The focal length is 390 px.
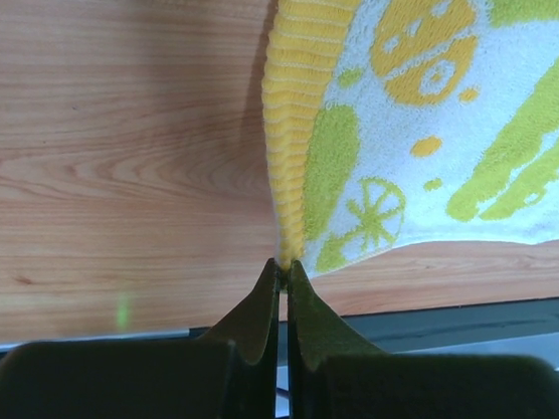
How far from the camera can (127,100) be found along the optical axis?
111 mm

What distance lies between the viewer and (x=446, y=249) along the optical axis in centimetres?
23.0

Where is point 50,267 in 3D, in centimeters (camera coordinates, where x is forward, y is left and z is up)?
(18.0, 10.5, -2.7)

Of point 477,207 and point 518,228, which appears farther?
point 518,228

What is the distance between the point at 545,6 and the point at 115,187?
0.143m

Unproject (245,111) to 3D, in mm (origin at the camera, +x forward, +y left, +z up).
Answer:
(120, 10, 30)

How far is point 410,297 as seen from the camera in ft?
0.969

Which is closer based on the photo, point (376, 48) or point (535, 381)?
point (535, 381)

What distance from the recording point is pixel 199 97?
114 mm

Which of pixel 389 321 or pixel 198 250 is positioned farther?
pixel 389 321

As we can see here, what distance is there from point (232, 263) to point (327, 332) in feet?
0.419

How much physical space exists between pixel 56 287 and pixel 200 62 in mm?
152

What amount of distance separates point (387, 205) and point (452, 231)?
55mm

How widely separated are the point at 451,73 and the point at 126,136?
101 mm

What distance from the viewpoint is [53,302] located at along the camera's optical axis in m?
0.211

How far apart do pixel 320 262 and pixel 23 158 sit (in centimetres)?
11.8

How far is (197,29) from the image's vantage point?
0.096m

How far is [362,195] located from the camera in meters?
0.156

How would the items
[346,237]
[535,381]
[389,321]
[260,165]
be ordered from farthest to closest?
1. [389,321]
2. [346,237]
3. [260,165]
4. [535,381]

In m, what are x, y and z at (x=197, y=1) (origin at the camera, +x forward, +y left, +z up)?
(0.091, 0.019, 0.048)

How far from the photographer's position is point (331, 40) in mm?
103

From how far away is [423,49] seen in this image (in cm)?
10.9

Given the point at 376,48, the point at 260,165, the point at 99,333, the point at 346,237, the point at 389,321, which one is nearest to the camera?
the point at 376,48
